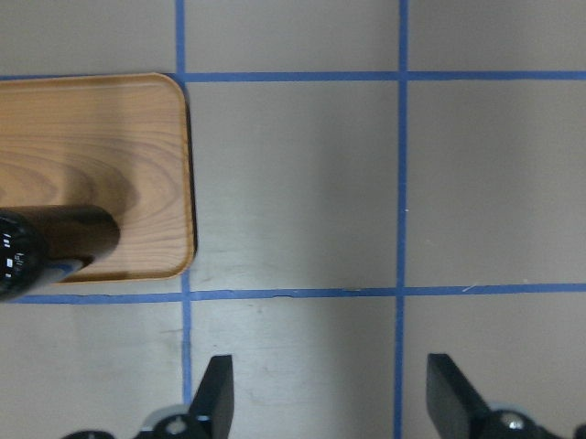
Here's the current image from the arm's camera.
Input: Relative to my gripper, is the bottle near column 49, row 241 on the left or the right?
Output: Left.
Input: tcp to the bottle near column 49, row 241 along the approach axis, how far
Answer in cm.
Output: 18.2cm.
